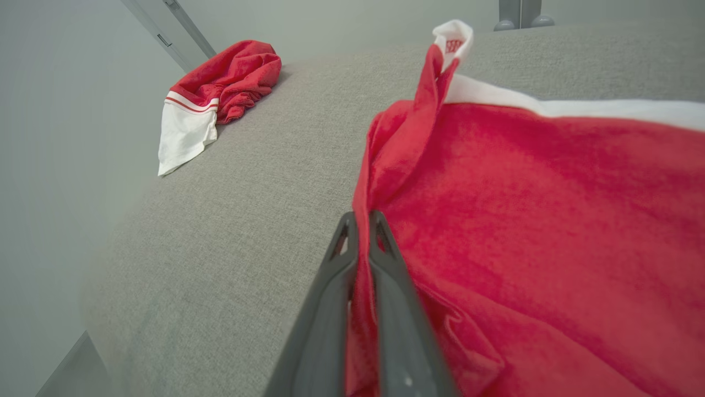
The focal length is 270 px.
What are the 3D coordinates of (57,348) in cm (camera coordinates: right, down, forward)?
(-81.9, 42.1, 69.7)

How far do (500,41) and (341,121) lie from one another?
17.8cm

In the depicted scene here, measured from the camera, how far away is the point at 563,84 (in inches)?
7.78

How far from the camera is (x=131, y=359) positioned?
23.4cm

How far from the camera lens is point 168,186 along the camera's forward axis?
1.221 ft

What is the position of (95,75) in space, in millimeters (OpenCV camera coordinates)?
(-642, -302, 646)

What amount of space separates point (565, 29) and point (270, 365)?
37.6cm

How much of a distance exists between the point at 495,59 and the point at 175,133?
0.409m

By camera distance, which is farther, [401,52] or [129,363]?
[401,52]

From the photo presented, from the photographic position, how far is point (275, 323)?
182 mm

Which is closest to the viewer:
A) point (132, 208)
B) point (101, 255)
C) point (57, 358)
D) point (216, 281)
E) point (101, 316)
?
point (216, 281)

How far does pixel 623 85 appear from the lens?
0.585 feet

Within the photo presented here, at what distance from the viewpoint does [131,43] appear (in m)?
0.686

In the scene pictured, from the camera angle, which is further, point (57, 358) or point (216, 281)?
point (57, 358)

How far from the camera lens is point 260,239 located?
0.752 ft

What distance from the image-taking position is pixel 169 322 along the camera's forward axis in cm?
23.0

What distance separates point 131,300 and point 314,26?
0.748 meters

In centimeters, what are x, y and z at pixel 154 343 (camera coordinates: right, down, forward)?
(-17.1, 12.7, 22.8)

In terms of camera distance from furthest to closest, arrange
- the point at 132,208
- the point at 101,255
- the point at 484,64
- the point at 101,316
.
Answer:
the point at 132,208 → the point at 101,255 → the point at 101,316 → the point at 484,64

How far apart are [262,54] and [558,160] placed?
40.5cm

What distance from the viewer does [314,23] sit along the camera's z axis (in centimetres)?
72.9

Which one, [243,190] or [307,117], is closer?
[243,190]

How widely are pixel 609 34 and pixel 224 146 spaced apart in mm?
420
